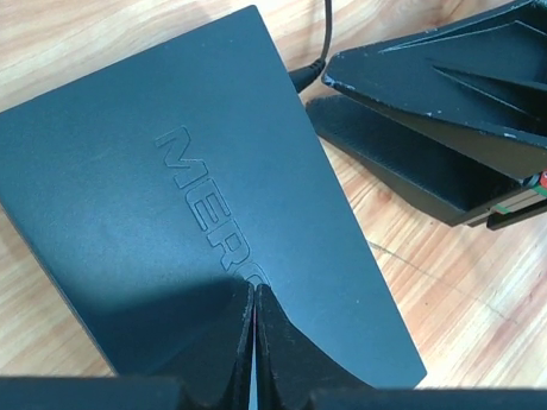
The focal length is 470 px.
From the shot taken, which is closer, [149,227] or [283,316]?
[283,316]

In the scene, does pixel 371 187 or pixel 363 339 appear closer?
pixel 363 339

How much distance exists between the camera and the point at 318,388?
71 millimetres

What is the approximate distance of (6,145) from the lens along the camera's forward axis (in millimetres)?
118

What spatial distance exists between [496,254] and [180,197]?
0.195 m

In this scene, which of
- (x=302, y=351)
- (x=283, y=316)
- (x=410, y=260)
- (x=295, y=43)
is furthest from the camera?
(x=410, y=260)

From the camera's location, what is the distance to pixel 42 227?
12.1 cm

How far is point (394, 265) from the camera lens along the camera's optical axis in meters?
0.219

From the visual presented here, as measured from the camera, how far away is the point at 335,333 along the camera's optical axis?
16.9cm

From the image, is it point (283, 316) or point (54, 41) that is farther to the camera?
point (54, 41)

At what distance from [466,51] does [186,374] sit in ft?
0.488

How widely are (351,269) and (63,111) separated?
4.34 inches

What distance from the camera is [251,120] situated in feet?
0.504

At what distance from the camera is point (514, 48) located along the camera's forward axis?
169 mm

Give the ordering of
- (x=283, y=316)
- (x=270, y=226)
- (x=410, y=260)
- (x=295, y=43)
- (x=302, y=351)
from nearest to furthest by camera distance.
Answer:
(x=302, y=351)
(x=283, y=316)
(x=270, y=226)
(x=295, y=43)
(x=410, y=260)

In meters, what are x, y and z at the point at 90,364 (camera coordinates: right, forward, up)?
(-0.060, 0.148, -0.053)

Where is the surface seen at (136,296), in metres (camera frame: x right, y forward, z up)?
(-0.040, 0.132, -0.027)

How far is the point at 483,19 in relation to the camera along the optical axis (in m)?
0.166

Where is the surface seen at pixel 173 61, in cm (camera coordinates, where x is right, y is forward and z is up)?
(-3.0, 14.0, 4.3)

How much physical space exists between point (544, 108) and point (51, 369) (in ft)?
0.600

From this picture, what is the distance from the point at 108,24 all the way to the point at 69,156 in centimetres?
5.7

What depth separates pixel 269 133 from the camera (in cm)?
15.7

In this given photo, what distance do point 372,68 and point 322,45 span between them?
0.047 m
